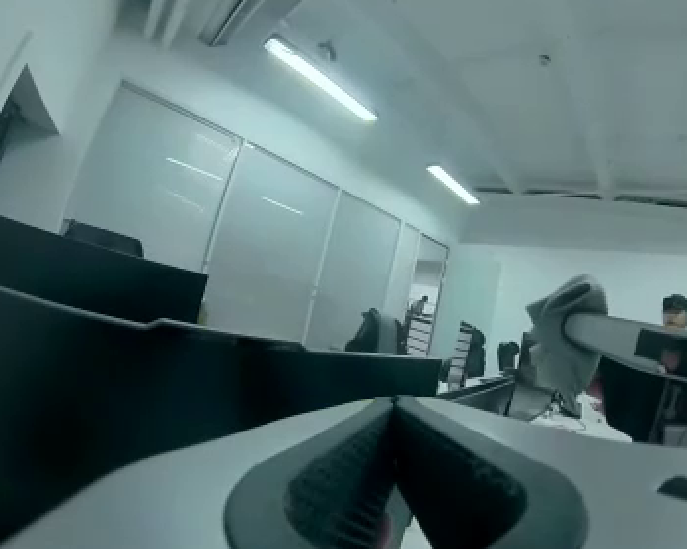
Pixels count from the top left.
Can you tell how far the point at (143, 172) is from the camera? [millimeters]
2155 mm from the camera.
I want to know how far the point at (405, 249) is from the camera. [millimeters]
4223 mm.
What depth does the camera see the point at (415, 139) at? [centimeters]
404.8 cm or so.
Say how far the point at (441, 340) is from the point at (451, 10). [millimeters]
roughly 4571 mm
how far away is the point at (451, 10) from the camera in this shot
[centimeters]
Around 182.5 cm.
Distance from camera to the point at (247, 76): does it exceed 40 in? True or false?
true
